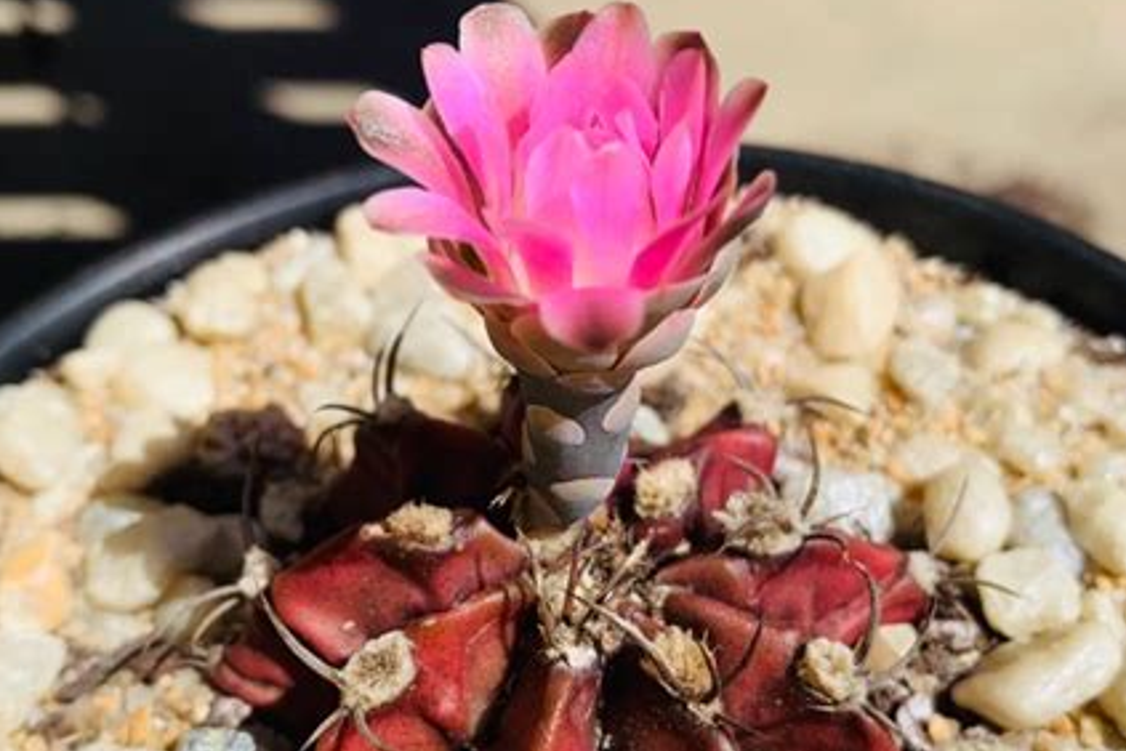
Checking: how far is the pink flower from my camera right now?
=> 20.9 centimeters
What gripper opening do I need for the pink flower?
=> 3.5 centimeters
how wide the grey stem is?
=> 1.0 centimeters
I need the actual distance from the grey stem at (573,443) to the pink flower at (570,185), not the on-screen one.
=> 3.2 centimeters
